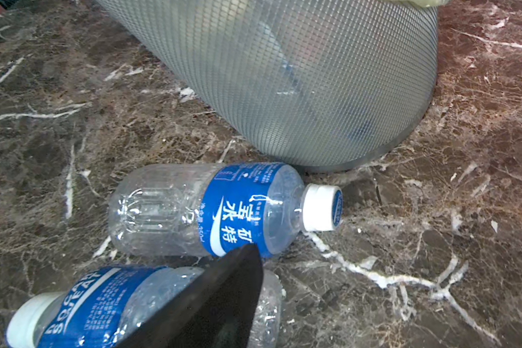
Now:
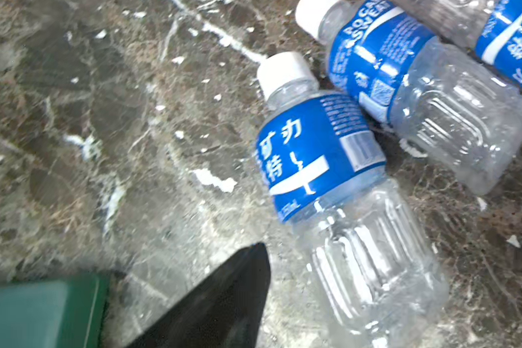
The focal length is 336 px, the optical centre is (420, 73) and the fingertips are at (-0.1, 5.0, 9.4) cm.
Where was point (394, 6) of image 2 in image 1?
[107, 270]
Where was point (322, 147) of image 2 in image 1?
out of view
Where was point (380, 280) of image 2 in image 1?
out of view
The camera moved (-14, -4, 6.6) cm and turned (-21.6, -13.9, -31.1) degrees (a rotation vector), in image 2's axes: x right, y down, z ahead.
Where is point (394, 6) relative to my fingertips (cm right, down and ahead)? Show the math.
Same point in image 1: (107, 270)
Lens distortion: small
Corrected for the turn = (107, 270) rotated by (21.6, 13.9, 31.1) degrees = (228, -14)
Disparity in x = 228 - 394 = -166 px
Pixels from centre = 228 - 420 = -192 px
Depth = (focal length * move right - pixels from centre * move ahead) / disparity = (336 * (-14) - (-192) * 6.6) / (-166) = (-4704 - (-1267.2)) / (-166) = -3436.8 / (-166) = 20.7 cm
Right of the camera: about -1.6 cm
Down from the camera: about -3.9 cm
From the fingertips = (right, down, depth) - fingertips = (-1.6, -3.9, 20.7) - (-0.1, 5.0, 9.4) = (-1.5, -8.9, 11.3) cm
Would the fingertips close on that exact spot? no
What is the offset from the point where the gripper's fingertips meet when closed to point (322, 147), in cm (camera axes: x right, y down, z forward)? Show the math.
Same point in image 1: out of view, so can't triangulate
Depth: about 17.2 cm
Right of the camera: about -5.0 cm
Down from the camera: about 3.5 cm
From the fingertips = (right, down, depth) - fingertips = (-5.0, 3.5, 17.2) - (-0.1, 5.0, 9.4) = (-4.9, -1.5, 7.8) cm
Would the fingertips close on that exact spot? no
